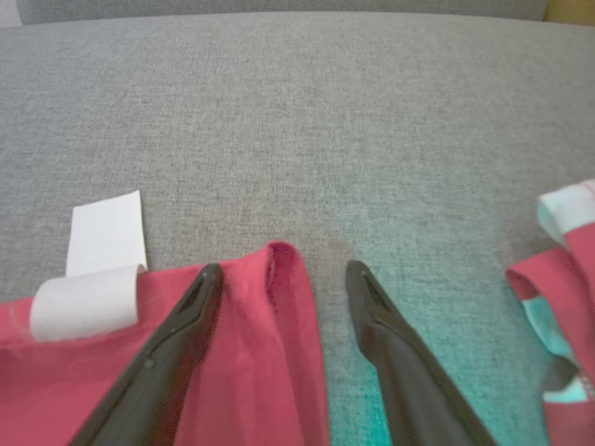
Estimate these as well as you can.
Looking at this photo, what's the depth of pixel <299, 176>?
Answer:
12.0 cm
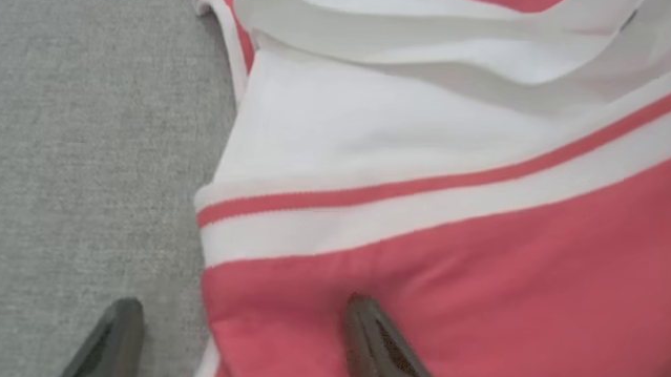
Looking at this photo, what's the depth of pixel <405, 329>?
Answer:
9.8 cm
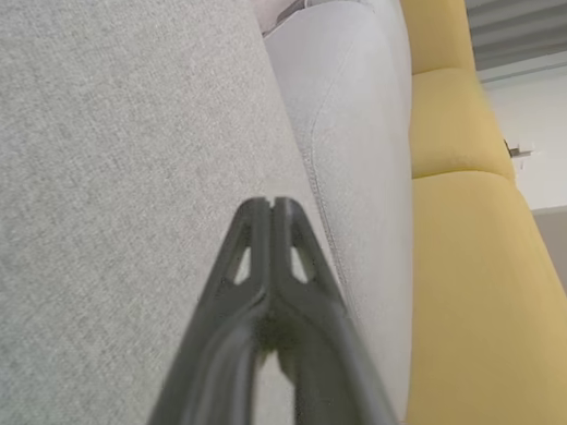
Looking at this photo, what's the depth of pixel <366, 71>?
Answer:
102.6 cm
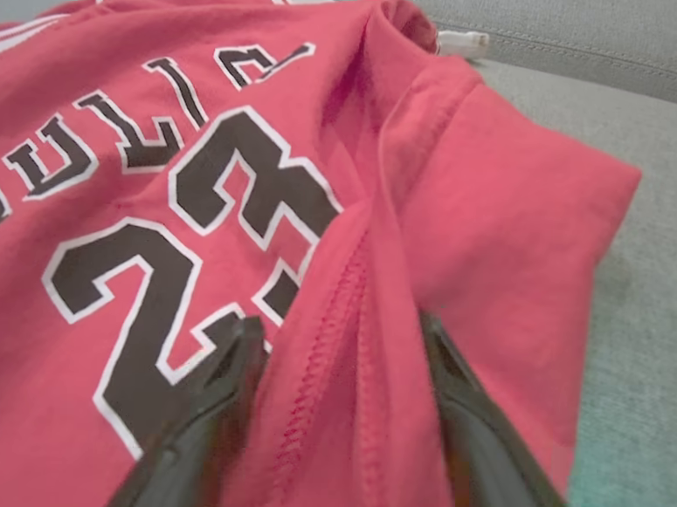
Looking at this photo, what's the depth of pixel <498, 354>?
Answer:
10.4 cm
